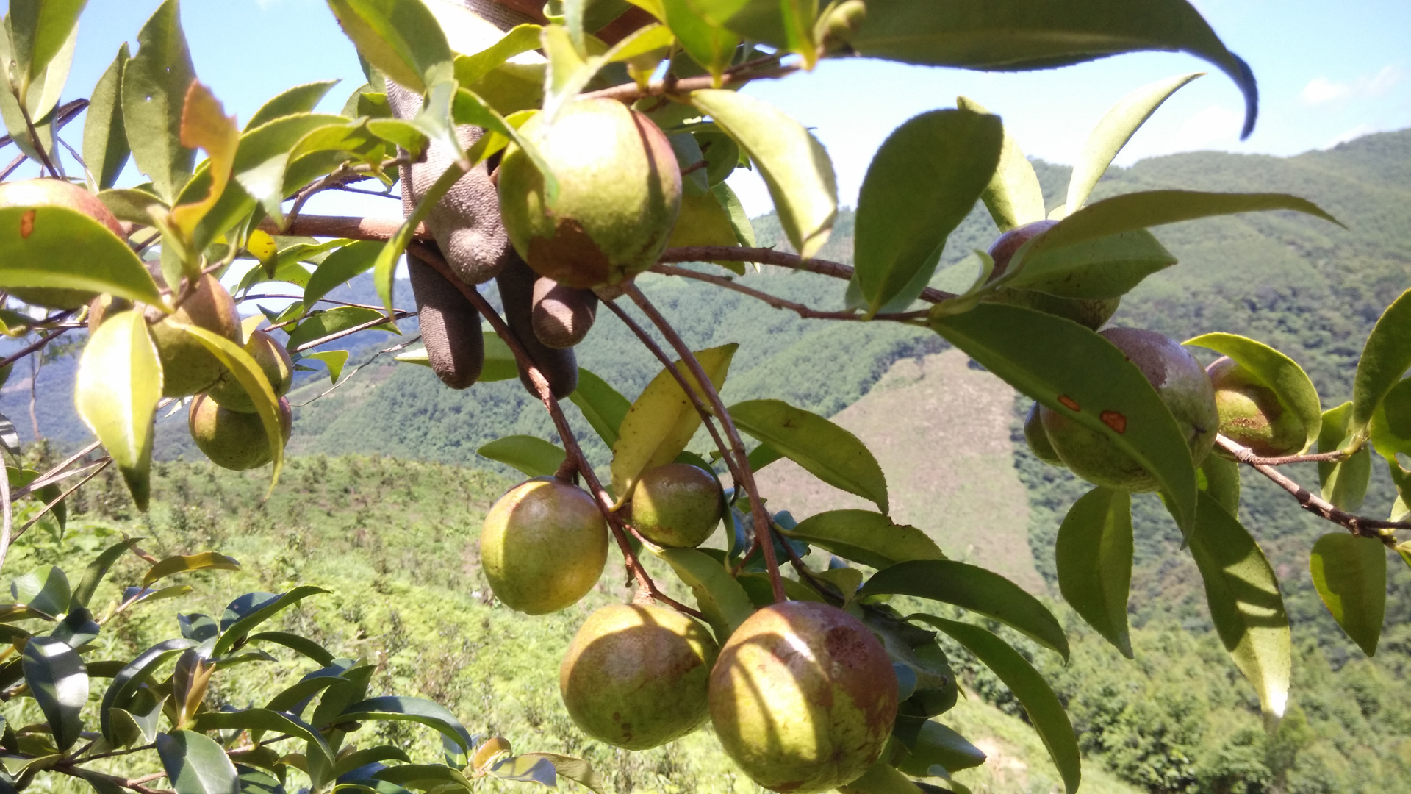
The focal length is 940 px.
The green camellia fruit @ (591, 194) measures 1.6 inches across.
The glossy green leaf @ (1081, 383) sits 8.9 inches from the camera.
